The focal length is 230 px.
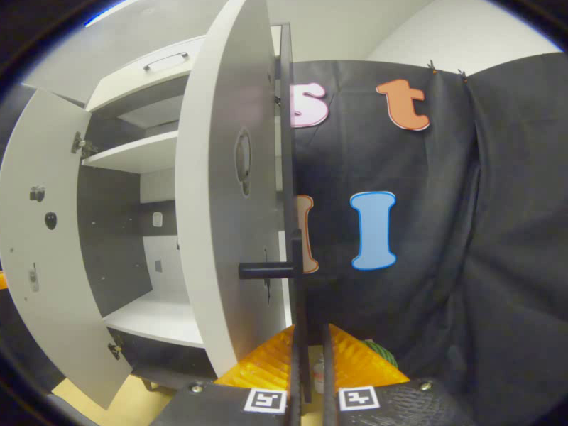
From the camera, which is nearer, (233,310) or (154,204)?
(233,310)

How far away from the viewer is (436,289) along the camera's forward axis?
0.690m

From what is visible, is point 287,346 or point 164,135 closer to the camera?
point 287,346

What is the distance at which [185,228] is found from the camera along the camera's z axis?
3.72 inches

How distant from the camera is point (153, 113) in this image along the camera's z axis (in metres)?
0.504

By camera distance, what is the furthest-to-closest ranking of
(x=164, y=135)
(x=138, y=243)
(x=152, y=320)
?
1. (x=138, y=243)
2. (x=152, y=320)
3. (x=164, y=135)

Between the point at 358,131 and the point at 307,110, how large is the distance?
186 mm

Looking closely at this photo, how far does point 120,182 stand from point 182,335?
0.497 meters

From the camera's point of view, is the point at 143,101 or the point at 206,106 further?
the point at 143,101

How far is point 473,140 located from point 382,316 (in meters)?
0.858

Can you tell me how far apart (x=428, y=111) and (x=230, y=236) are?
2.935 feet

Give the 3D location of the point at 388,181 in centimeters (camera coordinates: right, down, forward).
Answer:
(33.9, -12.5, 69.3)

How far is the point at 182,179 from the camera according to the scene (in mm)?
94

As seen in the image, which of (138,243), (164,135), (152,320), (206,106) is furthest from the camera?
(138,243)

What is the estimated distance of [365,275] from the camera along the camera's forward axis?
2.360ft

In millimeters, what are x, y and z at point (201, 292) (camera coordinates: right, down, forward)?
(-39, 40, 95)

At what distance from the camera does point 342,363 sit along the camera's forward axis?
0.268 feet

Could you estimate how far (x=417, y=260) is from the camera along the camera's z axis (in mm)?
690

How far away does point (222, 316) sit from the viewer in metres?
0.095

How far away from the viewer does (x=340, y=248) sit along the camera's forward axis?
0.721 metres

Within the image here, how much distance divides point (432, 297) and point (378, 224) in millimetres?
421

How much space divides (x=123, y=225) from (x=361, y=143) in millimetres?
794

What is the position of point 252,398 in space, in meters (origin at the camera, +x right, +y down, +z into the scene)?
(-0.014, 0.074, 0.055)
